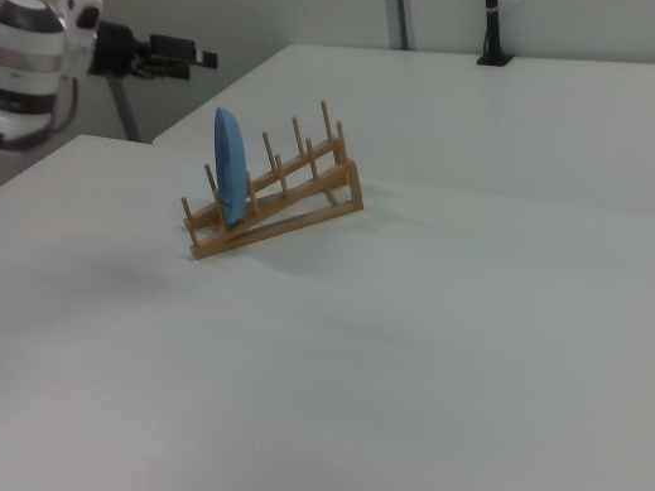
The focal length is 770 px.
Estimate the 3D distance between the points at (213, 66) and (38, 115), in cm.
26.7
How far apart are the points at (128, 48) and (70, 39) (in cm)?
7.9
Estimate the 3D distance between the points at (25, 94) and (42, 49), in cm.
5.4
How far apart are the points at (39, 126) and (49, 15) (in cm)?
13.0
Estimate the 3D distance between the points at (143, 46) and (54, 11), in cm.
11.7
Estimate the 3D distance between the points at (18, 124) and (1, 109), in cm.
2.4
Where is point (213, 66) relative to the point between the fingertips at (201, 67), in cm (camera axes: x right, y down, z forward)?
2.8, 0.6, -4.2
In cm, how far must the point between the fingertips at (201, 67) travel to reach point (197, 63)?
5.8
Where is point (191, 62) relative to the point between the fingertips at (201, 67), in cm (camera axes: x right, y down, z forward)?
0.3, 0.7, -7.0
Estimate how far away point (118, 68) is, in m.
1.031
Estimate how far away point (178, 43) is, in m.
1.035
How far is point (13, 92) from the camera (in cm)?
87.3
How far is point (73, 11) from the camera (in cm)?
96.4
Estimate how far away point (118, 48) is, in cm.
101.9
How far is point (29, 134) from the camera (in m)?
0.903
